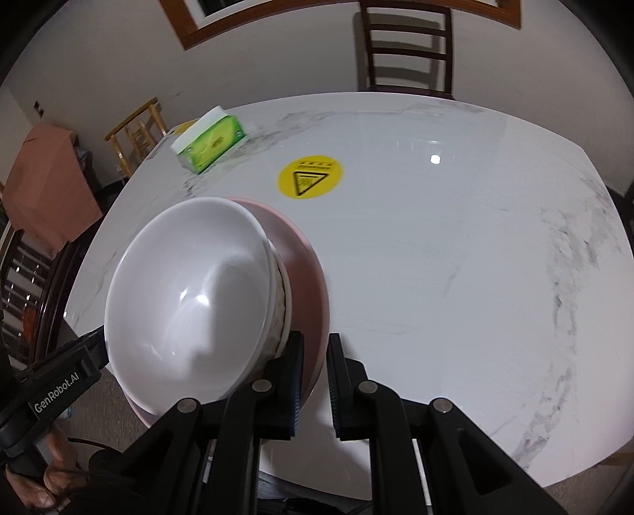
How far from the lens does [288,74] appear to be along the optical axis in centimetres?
84.3

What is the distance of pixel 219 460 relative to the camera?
4.5 cm

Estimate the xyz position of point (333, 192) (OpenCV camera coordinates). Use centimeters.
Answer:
(2.8, -11.0, 31.5)

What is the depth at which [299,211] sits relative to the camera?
312 millimetres

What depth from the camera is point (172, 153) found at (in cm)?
51.9

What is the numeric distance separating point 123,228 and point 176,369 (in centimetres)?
47.4

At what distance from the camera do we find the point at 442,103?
0.383 m

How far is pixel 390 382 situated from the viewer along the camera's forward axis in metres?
0.201

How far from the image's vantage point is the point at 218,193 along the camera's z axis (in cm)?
37.4

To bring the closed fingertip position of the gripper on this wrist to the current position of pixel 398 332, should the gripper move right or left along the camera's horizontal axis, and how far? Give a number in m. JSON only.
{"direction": "right", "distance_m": 0.082}

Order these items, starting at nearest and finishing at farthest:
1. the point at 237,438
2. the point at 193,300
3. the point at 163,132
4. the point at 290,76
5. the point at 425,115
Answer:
the point at 237,438 → the point at 193,300 → the point at 425,115 → the point at 290,76 → the point at 163,132

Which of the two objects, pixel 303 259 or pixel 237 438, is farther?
pixel 303 259

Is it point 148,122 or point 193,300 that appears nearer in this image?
point 193,300

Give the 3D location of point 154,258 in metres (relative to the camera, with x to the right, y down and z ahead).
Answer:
(-0.104, -0.011, 0.136)

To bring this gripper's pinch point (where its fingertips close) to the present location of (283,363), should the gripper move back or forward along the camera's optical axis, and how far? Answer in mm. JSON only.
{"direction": "back", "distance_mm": 36}

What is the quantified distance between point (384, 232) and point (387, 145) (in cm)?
17.7

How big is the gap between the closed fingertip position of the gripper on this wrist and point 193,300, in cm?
9.1

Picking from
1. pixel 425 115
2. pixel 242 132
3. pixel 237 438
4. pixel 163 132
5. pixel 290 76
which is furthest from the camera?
pixel 163 132

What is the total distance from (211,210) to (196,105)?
4.630 ft

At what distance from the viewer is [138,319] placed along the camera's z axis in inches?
5.13

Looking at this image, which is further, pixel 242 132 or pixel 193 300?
pixel 242 132

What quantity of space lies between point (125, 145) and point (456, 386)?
2.107 meters

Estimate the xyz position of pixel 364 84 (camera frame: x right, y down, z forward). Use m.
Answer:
(0.235, -0.861, 0.842)

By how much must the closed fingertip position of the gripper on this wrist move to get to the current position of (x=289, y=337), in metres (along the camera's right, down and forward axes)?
(-0.012, -0.007, -0.018)

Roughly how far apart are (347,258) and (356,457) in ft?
0.684

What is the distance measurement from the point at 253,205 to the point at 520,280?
0.289 metres

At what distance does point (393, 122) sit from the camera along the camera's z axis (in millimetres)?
370
